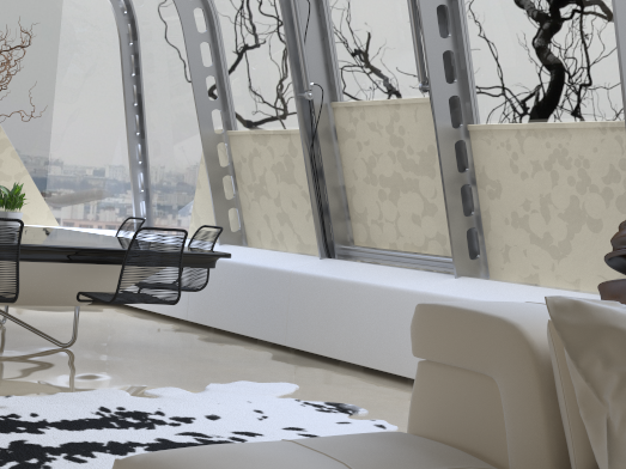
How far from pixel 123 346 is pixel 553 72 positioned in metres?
3.68

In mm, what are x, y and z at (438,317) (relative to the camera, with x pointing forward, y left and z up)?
(3013, -358, -237)

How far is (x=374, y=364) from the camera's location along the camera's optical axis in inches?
284

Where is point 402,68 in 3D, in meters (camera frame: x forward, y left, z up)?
(7.39, -0.63, 1.16)

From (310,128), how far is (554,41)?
241 cm

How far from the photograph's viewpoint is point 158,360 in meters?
7.27

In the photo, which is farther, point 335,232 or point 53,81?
point 53,81

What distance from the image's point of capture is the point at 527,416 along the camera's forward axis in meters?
2.71

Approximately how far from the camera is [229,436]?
16.4 feet

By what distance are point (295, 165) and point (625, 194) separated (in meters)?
3.34

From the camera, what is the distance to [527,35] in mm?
6371

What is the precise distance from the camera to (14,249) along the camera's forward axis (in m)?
6.34

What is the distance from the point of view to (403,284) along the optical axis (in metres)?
7.08

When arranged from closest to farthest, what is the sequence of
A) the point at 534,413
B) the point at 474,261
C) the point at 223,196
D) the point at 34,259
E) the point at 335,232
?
1. the point at 534,413
2. the point at 34,259
3. the point at 474,261
4. the point at 335,232
5. the point at 223,196

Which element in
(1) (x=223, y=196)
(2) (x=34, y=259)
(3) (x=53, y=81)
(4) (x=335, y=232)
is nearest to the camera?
(2) (x=34, y=259)

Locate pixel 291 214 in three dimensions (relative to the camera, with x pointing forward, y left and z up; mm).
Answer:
(8888, 176, 166)

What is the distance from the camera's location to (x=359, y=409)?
590 cm

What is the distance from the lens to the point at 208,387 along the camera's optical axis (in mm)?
6304

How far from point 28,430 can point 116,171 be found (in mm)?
6337

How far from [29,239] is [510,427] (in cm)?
474

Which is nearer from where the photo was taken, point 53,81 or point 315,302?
point 315,302

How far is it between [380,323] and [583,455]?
4.62m

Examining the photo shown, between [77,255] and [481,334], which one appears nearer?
[481,334]
